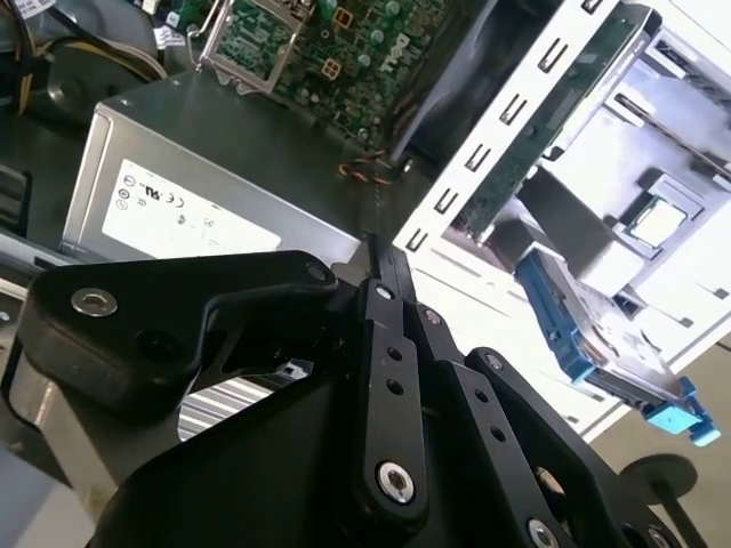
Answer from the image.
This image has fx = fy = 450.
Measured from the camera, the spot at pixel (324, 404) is 8.0 cm away.
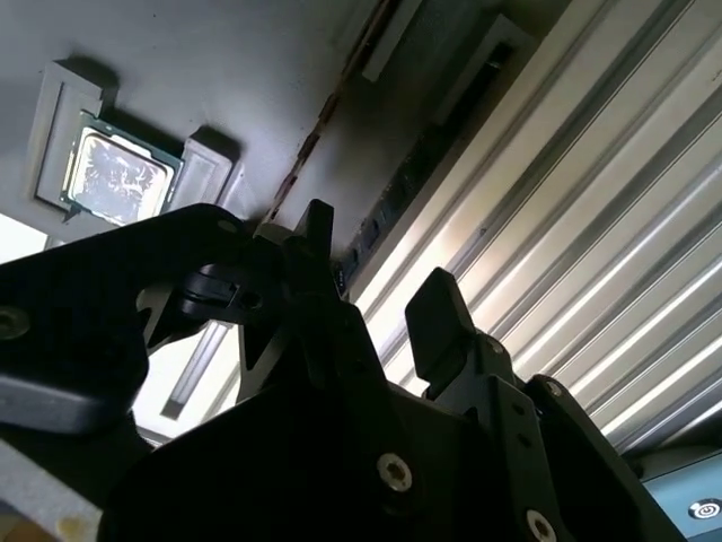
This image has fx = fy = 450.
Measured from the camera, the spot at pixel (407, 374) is 23.3 cm away.
